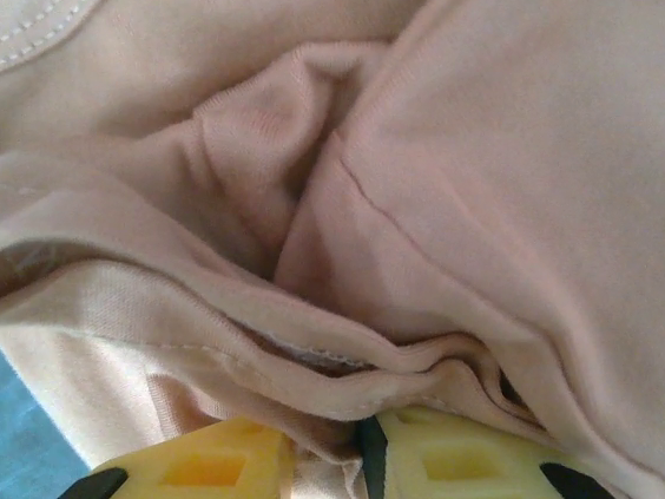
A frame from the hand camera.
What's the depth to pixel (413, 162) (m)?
approx. 0.073 metres
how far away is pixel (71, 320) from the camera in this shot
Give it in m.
approx. 0.074 metres
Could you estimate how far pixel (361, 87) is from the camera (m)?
approx. 0.076 metres
